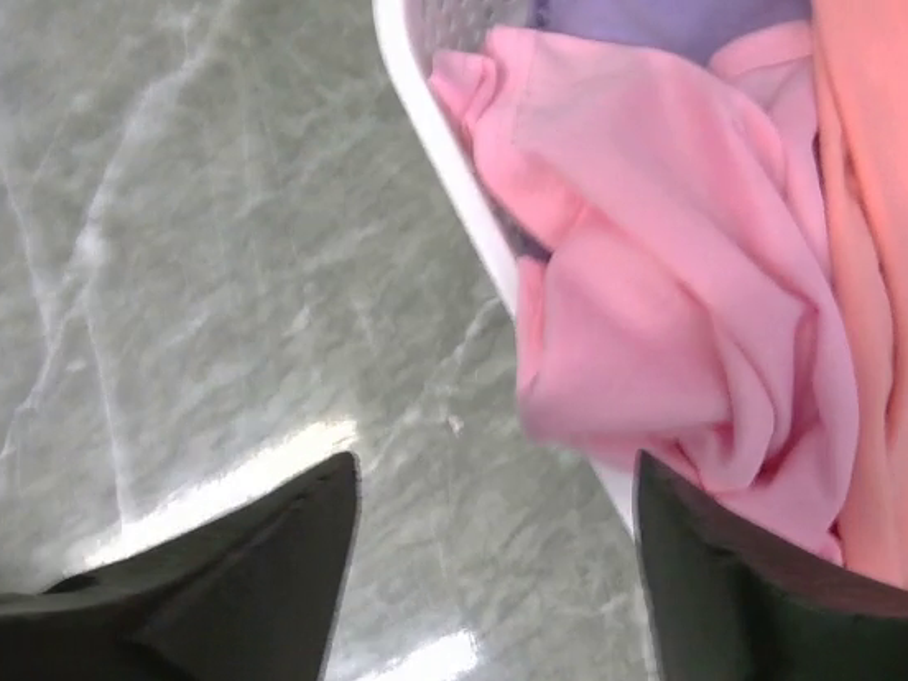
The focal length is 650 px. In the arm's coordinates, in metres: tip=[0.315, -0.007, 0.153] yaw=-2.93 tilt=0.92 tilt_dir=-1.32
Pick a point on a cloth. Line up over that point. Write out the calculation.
Cloth: at (680, 324)
Spot straight below the gripper: (524, 445)
Offset right in the image: about 0.050 m
Offset up in the image: about 0.039 m
Image right, in the arm's axes = (cos(yaw), sin(yaw)) = (cos(-2.93), sin(-2.93)) = (-0.978, -0.210)
Image up, in the arm's axes = (-sin(yaw), cos(yaw)) = (0.210, -0.978)
Move = offset right * image right + offset up * image up = 0.050 * (-0.978, -0.210) + 0.039 * (0.210, -0.978) = (-0.041, -0.049) m
Target = tip + move = (0.315, -0.007) + (-0.041, -0.049) = (0.274, -0.056) m
Length of the move = sqrt((-0.041)^2 + (-0.049)^2) = 0.064 m
Lined up before moving (within 0.02 m)? 0.064 >= 0.02, so no
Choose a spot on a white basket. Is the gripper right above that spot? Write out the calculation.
White basket: at (413, 28)
Spot straight below the gripper: (524, 445)
Offset right in the image: about -0.032 m
Offset up in the image: about 0.139 m
Image right, in the arm's axes = (cos(yaw), sin(yaw)) = (cos(-2.93), sin(-2.93)) = (-0.978, -0.210)
Image up, in the arm's axes = (-sin(yaw), cos(yaw)) = (0.210, -0.978)
Move = offset right * image right + offset up * image up = -0.032 * (-0.978, -0.210) + 0.139 * (0.210, -0.978) = (0.060, -0.129) m
Target = tip + move = (0.315, -0.007) + (0.060, -0.129) = (0.375, -0.136) m
Length of the move = sqrt(0.060^2 + (-0.129)^2) = 0.142 m
Lined up (within 0.02 m)? 0.142 >= 0.02, so no
